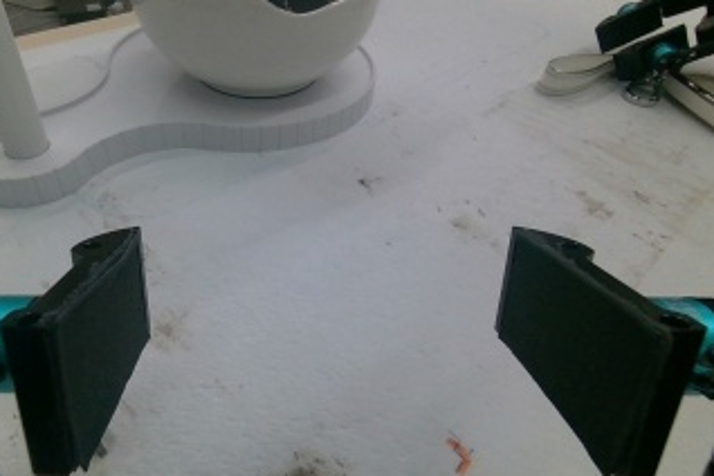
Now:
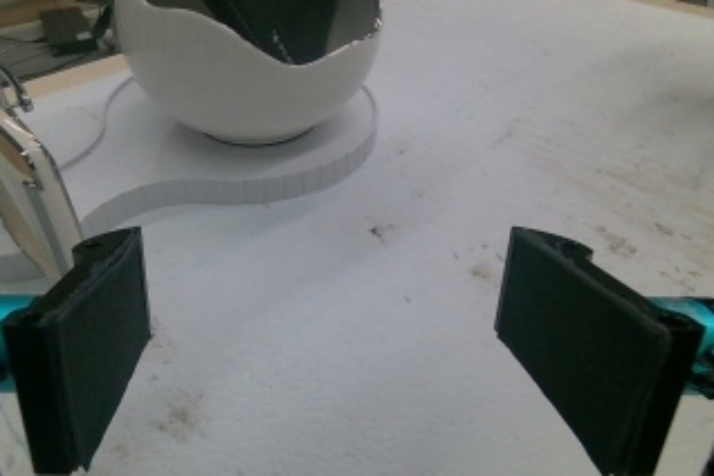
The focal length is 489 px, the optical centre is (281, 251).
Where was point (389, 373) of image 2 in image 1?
[366, 305]
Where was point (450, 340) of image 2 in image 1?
[426, 280]
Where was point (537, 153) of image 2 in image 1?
[528, 123]
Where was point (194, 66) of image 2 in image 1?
[197, 8]
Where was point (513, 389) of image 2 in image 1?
[481, 325]
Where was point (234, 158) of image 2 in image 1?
[232, 107]
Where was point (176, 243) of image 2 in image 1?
[171, 182]
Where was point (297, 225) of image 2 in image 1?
[289, 173]
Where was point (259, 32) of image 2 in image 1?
out of view
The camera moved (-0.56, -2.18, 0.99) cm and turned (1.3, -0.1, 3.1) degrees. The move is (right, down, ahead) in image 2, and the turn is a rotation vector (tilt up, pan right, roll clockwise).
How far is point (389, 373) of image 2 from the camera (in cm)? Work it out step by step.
In image 1: (366, 305)
Lens distortion: small
Corrected for the turn = (366, 305) rotated by (-1.3, 0.1, -3.1) degrees = (370, 312)
Parallax in y = 312 - 373 = -61 px
Pixels from centre = 312 - 251 = 61 px
Depth = (focal length * move down - pixels from centre * move ahead) / parallax = (489 * (-2.18) - 61 * 0.99) / (-61) = (-1066.02 - 60.39) / (-61) = -1126.41 / (-61) = 18.5 cm
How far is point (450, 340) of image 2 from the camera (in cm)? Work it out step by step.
In image 1: (426, 280)
Lens distortion: small
Corrected for the turn = (426, 280) rotated by (-1.3, 0.1, -3.1) degrees = (429, 283)
Parallax in y = 283 - 340 = -57 px
Pixels from centre = 283 - 251 = 32 px
Depth = (focal length * move down - pixels from centre * move ahead) / parallax = (489 * (-2.18) - 32 * 0.99) / (-57) = (-1066.02 - 31.68) / (-57) = -1097.7 / (-57) = 19.3 cm
